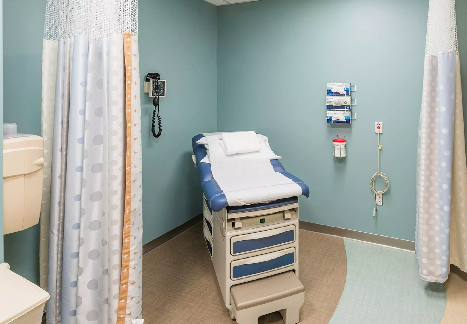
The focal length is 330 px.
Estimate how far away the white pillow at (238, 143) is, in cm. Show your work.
Edge pixels: (223, 143), (258, 139)
Physical size ≈ 29.3 cm
Size in the image = sqrt((258 - 223)^2 + (143 - 139)^2) = 35 px
Distance = focal length * physical size / size in the image = 330 * 29.3 / 35 = 276.3 cm
